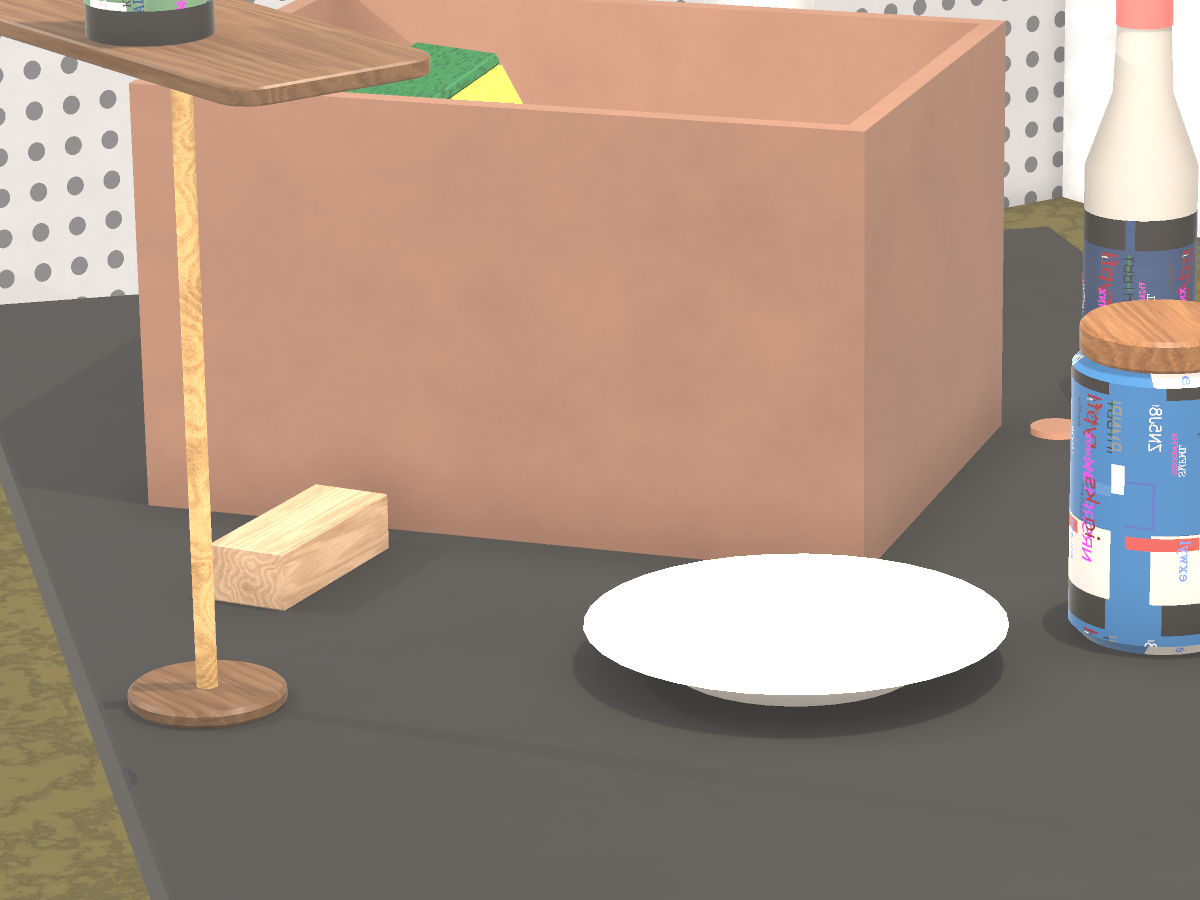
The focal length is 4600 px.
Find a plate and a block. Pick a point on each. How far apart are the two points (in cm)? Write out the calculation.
Plate: pixel (796, 627), depth: about 214.1 cm
Block: pixel (299, 547), depth: about 219.1 cm
Gap in the image plane: about 23.7 cm
Depth gap = 219.1 - 214.1 = 5.0 cm
Straight-line distance = sqrt(gap in the image plane^2 + depth gap^2) = sqrt(23.7^2 + 5.0^2) = 24.2 cm
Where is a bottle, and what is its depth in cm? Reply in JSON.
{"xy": [1140, 173], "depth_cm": 240.2}
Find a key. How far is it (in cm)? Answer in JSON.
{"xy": [1052, 429], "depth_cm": 243.6}
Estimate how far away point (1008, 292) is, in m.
2.712
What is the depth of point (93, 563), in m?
2.259
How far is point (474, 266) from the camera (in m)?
2.246
